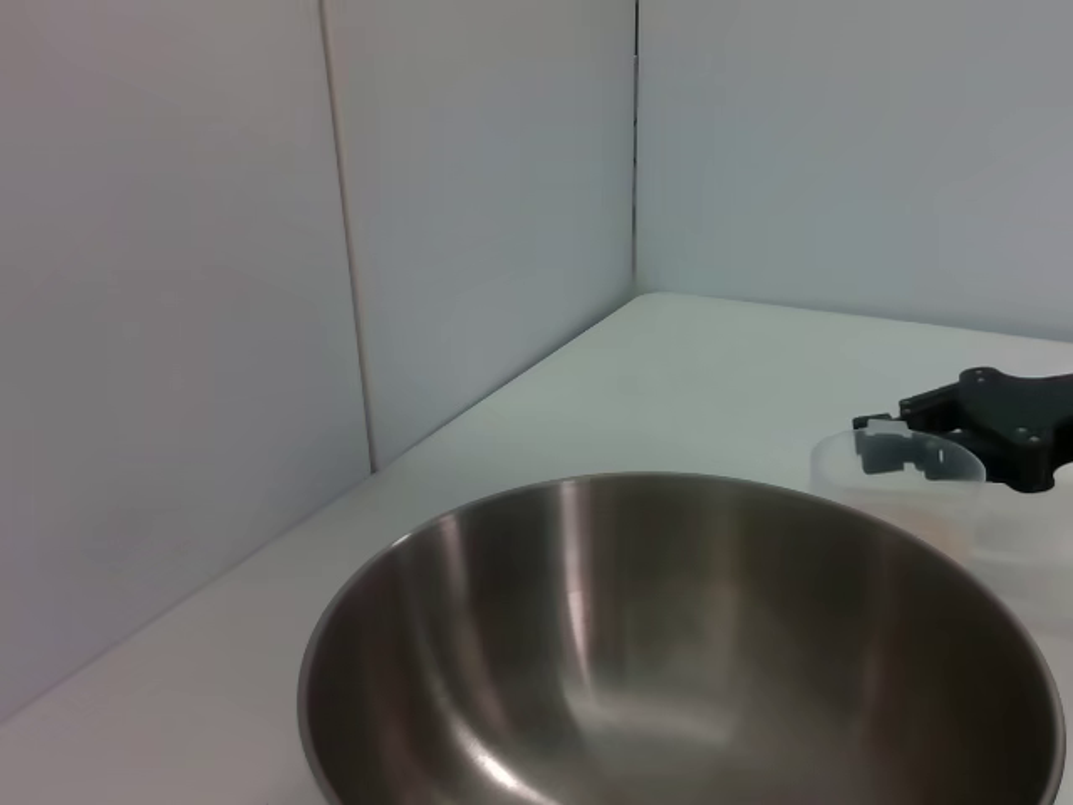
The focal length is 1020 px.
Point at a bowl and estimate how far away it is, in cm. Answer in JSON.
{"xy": [688, 644], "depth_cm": 41.6}
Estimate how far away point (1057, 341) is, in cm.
77.0
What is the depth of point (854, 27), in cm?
74.8
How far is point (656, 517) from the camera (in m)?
0.419
